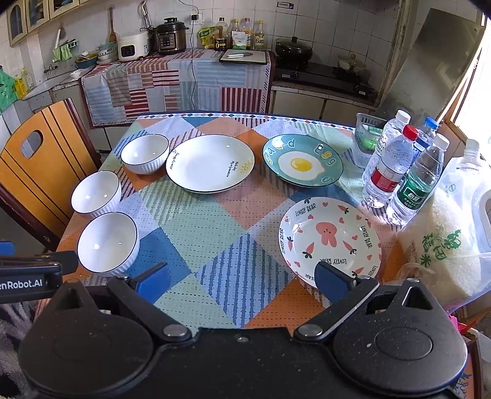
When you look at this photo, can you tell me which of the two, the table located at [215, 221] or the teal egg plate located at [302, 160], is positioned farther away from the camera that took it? The teal egg plate.
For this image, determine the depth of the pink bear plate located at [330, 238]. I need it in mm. 413 millimetres.
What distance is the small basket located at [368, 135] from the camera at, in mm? 483 millimetres.
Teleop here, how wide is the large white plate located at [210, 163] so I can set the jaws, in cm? 19.9 centimetres.
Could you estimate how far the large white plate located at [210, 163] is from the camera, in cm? 51.9 centimetres.
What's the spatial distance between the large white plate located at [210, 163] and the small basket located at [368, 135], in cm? 39.9 centimetres.
